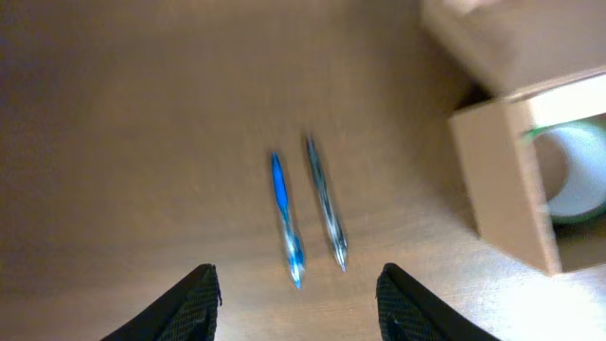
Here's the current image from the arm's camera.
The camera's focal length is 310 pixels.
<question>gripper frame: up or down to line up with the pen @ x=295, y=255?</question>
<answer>down</answer>
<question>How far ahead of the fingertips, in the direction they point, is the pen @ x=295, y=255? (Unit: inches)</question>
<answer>7.4</answer>
